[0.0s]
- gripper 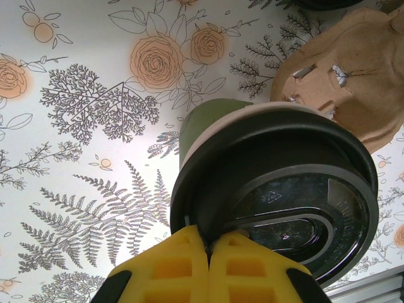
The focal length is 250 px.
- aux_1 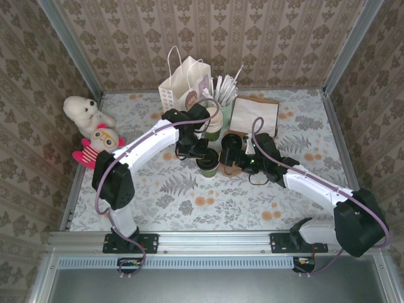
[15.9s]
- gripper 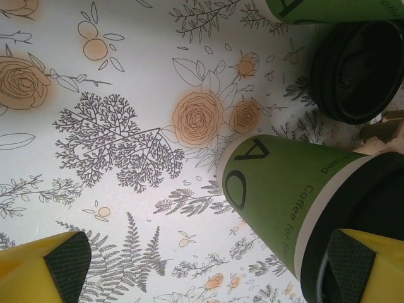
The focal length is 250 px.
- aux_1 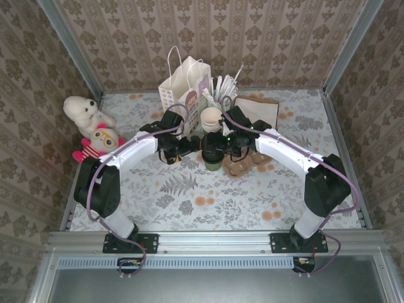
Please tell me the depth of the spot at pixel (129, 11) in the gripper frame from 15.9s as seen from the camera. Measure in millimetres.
138 millimeters from the camera.
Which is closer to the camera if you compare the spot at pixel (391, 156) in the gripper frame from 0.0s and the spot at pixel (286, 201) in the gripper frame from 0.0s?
The spot at pixel (286, 201) in the gripper frame from 0.0s is closer to the camera.
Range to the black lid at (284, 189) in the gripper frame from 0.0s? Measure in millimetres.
It's 86 millimeters away.
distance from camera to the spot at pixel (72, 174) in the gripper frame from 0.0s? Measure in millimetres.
203 millimeters from the camera.
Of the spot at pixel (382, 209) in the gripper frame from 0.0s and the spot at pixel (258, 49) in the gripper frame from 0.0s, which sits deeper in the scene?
That's the spot at pixel (382, 209) in the gripper frame from 0.0s.
